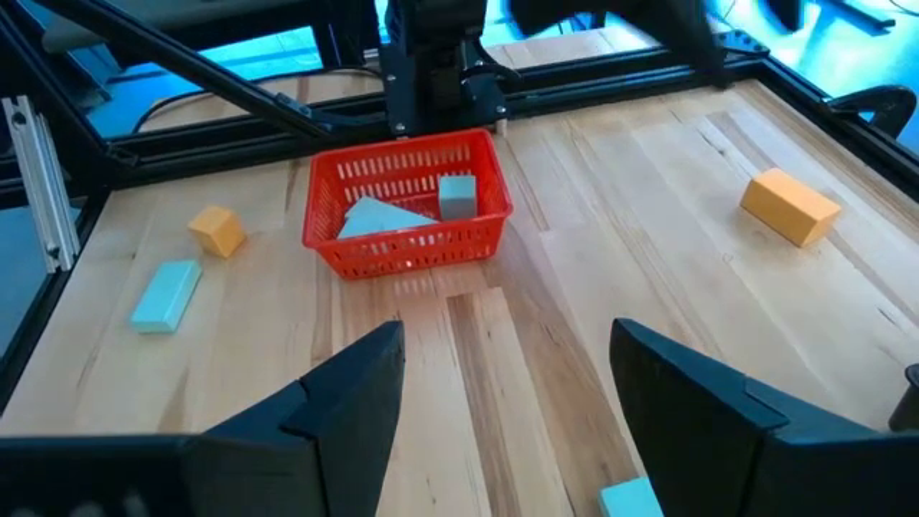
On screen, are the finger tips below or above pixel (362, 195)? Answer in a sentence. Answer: In the image, the finger tips are below pixel (362, 195).
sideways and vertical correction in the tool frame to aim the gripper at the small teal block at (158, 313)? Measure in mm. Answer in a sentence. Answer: The alignment correction needed for the small teal block at (158, 313) in the end effector's frame is 247mm left and 106mm down.
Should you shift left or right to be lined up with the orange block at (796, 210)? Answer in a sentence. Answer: To line up with the orange block at (796, 210), the gripper must shift right.
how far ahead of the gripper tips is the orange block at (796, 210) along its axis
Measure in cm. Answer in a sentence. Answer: The axial distance from the jaws to the orange block at (796, 210) is 26.3cm.
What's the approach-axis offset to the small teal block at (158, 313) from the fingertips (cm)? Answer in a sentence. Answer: The gripper's remaining advance to be level with the small teal block at (158, 313) is 21.8cm.
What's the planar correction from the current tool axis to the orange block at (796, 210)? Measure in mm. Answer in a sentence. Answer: Aligning the claw with the orange block at (796, 210) in the gripper frame takes 250mm right and 37mm down.
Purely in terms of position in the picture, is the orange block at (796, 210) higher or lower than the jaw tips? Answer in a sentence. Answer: The orange block at (796, 210) is higher in the picture.
